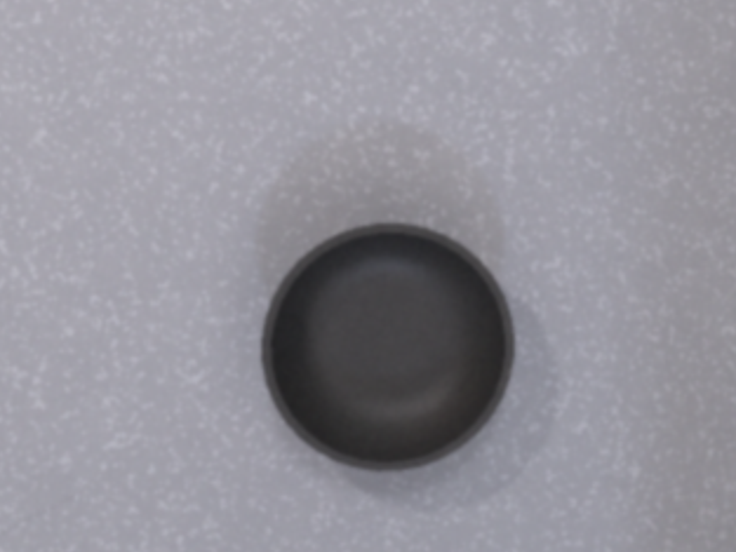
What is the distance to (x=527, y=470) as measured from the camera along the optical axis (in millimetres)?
391

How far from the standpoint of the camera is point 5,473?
38.4 cm

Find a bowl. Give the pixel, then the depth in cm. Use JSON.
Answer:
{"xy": [389, 346], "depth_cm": 37.8}

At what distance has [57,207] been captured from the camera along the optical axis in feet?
1.218

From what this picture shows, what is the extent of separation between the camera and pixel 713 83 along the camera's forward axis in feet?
1.223

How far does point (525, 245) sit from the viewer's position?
379mm

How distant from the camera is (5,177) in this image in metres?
0.369

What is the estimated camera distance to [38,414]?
38.1 cm
